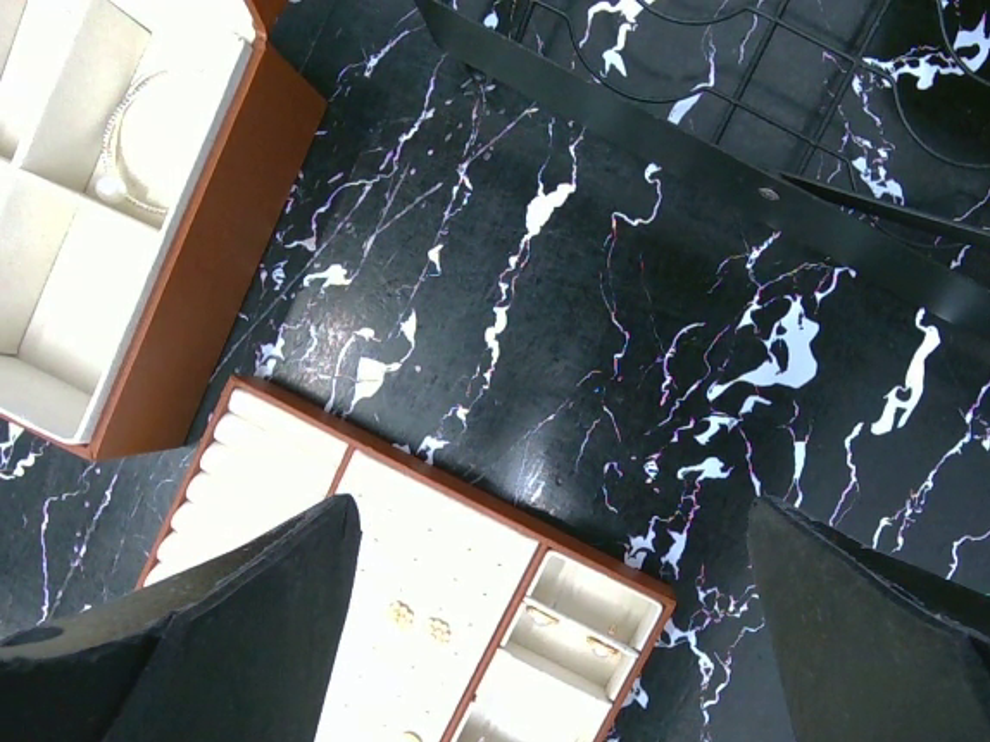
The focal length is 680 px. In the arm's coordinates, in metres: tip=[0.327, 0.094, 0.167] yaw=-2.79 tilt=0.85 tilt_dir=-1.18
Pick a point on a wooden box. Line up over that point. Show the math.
Wooden box: pixel (75, 345)
Where the gripper would land: (571, 459)
Offset right in the picture ≈ -0.229 m
Offset up in the picture ≈ 0.053 m
Picture right, in the arm's axes = (cos(yaw), sin(yaw)) = (cos(-2.79), sin(-2.79)) = (-0.939, -0.344)
Picture up, in the arm's axes = (-sin(yaw), cos(yaw)) = (0.344, -0.939)
Move = offset right × picture right + offset up × picture up = -0.229 × (-0.939, -0.344) + 0.053 × (0.344, -0.939) = (0.233, 0.029) m
Goal = tip + move = (0.327, 0.094) + (0.233, 0.029) = (0.560, 0.123) m
Length of the move = √(0.233² + 0.029²) = 0.235 m
Lined up before the move (within 0.02 m)? 0.235 ≥ 0.02, so no
